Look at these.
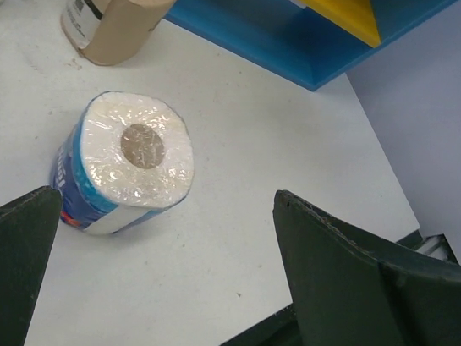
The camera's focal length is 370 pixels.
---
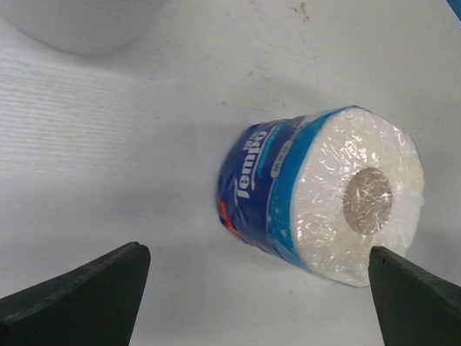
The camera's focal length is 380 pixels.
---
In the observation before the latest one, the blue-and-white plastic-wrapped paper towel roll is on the left.
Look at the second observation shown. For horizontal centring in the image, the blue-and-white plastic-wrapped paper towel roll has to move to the left.
